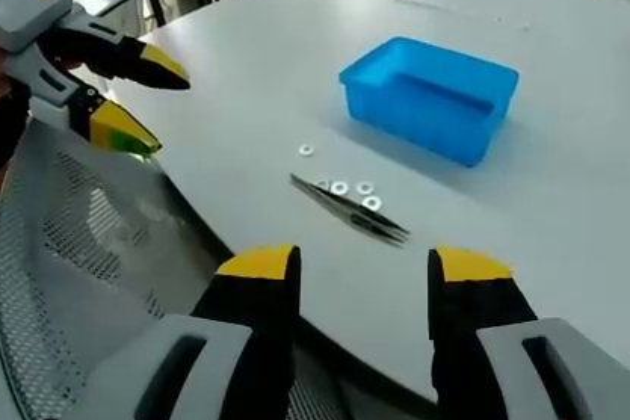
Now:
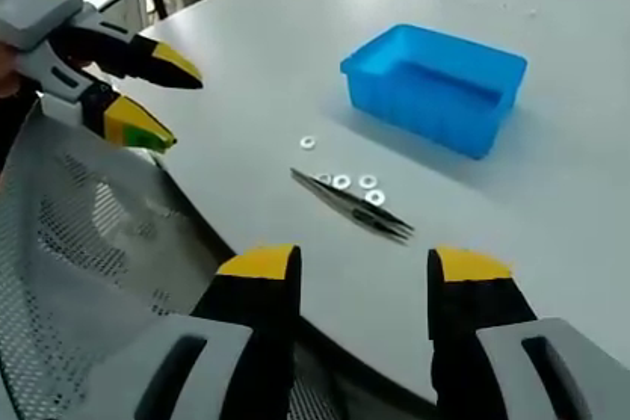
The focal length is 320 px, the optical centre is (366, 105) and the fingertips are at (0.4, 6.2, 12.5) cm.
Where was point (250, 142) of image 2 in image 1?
[248, 149]
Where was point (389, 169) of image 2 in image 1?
[385, 176]
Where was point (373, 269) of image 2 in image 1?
[371, 271]
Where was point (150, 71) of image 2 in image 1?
[138, 73]
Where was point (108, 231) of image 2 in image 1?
[103, 237]
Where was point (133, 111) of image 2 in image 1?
[119, 115]
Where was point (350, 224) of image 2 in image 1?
[348, 228]
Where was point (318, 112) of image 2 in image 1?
[316, 121]
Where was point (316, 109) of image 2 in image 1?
[314, 118]
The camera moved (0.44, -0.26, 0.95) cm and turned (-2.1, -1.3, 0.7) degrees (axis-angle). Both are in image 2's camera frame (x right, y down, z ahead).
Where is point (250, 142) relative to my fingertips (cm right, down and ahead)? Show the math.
Match in image 1: (248, 149)
Lens distortion: small
With the camera's turn undone = (248, 149) rotated by (2.1, 1.3, -0.7) degrees = (257, 138)
Shift in x = 257 - 250 = 7 px, too small to triangulate
Estimated depth ≈ 31.8 cm
Right of the camera ≈ -12.2 cm
Down from the camera ≈ 3.9 cm
Offset = (right, down, depth) - fingertips = (-12.2, 3.9, 31.8) - (0.4, 6.2, 12.5) = (-12.6, -2.3, 19.3) cm
Between the fingers? no
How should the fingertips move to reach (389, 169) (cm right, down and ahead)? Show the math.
Match in image 1: (385, 176)
Lens distortion: small
With the camera's turn undone = (385, 176) rotated by (2.1, 1.3, -0.7) degrees = (393, 164)
Shift in y = 164 - 169 = -5 px, too small to triangulate
Estimated depth ≈ 28.0 cm
Right of the camera = (x - centre x) * depth / focal length = (389 - 366) * 28.0 / 320 = 2.0 cm
Down from the camera = (y - centre y) * depth / focal length = (169 - 105) * 28.0 / 320 = 5.6 cm
Offset = (right, down, depth) - fingertips = (2.0, 5.6, 28.0) - (0.4, 6.2, 12.5) = (1.6, -0.6, 15.5) cm
Between the fingers? no
